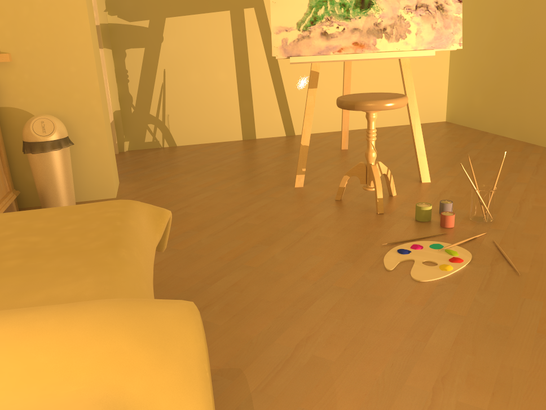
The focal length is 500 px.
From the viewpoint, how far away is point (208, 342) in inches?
58.5

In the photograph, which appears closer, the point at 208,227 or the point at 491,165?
the point at 208,227

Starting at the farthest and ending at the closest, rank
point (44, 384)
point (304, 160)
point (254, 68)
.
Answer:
1. point (254, 68)
2. point (304, 160)
3. point (44, 384)

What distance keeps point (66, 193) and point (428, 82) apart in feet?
11.3

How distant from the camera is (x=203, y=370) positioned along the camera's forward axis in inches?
28.0

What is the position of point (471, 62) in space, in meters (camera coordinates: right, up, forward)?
(1.72, 1.24, 4.36)

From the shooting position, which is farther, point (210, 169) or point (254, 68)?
point (254, 68)

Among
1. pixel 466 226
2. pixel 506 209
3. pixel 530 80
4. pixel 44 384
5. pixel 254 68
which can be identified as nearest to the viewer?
pixel 44 384

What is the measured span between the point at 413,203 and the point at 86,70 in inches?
74.2

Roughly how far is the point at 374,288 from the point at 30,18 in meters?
2.19

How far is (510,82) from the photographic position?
3.91m

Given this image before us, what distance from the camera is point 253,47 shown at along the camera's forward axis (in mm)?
4226

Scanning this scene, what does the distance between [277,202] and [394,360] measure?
1454 millimetres

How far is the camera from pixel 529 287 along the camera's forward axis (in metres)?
1.71

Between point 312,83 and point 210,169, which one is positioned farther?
point 210,169

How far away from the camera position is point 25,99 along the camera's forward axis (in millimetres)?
2674

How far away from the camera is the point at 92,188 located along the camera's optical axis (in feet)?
9.50

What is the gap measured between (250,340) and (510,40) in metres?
3.46

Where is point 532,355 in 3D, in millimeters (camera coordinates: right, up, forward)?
(702, -406, 1358)

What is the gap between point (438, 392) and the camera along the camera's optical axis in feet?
4.06

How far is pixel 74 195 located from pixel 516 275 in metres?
2.16

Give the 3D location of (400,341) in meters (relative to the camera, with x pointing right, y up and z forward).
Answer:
(0.37, -0.39, 1.45)

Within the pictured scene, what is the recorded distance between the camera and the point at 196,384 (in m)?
0.69
